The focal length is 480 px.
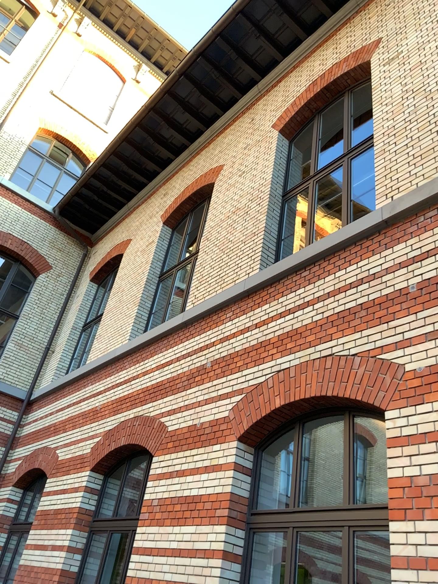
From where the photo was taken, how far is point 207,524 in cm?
481

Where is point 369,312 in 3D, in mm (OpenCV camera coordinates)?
(1363, 238, 4363)

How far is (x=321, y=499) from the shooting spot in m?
4.22

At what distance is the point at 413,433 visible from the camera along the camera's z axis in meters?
3.41

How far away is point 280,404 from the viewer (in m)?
4.66

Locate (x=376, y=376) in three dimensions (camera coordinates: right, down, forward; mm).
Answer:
(1291, 737, 3953)

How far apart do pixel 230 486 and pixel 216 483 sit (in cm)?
24

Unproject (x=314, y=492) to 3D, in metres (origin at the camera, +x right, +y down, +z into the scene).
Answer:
(0.86, 1.84, 4.30)

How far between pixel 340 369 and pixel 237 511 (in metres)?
1.64

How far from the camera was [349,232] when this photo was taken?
16.2 ft

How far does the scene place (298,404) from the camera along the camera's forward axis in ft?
14.9

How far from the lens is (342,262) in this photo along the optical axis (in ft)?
16.2

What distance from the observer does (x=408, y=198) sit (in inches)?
176

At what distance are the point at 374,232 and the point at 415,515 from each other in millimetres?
2650

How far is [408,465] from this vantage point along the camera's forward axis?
11.0 ft
